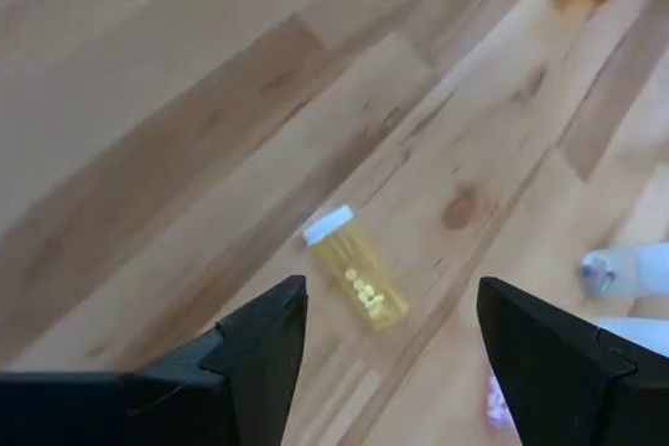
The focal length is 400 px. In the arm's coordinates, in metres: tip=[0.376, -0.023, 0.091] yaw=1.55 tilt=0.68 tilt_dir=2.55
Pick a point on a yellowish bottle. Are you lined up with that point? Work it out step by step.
Yellowish bottle: at (338, 242)
Where the gripper would land if lowered straight down: (301, 303)
Offset right in the image ≈ 0.019 m
Offset up in the image ≈ 0.033 m
Image right, in the arm's axes = (cos(yaw), sin(yaw)) = (cos(1.55), sin(1.55)) = (0.021, 1.000)
Image up, in the arm's axes = (-sin(yaw), cos(yaw)) = (-1.000, 0.021)
Move = offset right · image right + offset up · image up = 0.019 · (0.021, 1.000) + 0.033 · (-1.000, 0.021) = (-0.033, 0.020) m
Goal = tip + move = (0.376, -0.023) + (-0.033, 0.020) = (0.343, -0.003) m
Distance to move = √((-0.033)² + 0.020²) = 0.039 m
Lined up (within 0.02 m)? 0.039 ≥ 0.02, so no
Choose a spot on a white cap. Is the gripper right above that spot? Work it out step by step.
White cap: at (338, 217)
Where the gripper would land if lowered straight down: (301, 303)
Offset right in the image ≈ 0.015 m
Offset up in the image ≈ 0.044 m
Image right, in the arm's axes = (cos(yaw), sin(yaw)) = (cos(1.55), sin(1.55)) = (0.021, 1.000)
Image up, in the arm's axes = (-sin(yaw), cos(yaw)) = (-1.000, 0.021)
Move = offset right · image right + offset up · image up = 0.015 · (0.021, 1.000) + 0.044 · (-1.000, 0.021) = (-0.044, 0.016) m
Goal = tip + move = (0.376, -0.023) + (-0.044, 0.016) = (0.332, -0.007) m
Distance to move = √((-0.044)² + 0.016²) = 0.047 m
Lined up (within 0.02 m)? 0.047 ≥ 0.02, so no
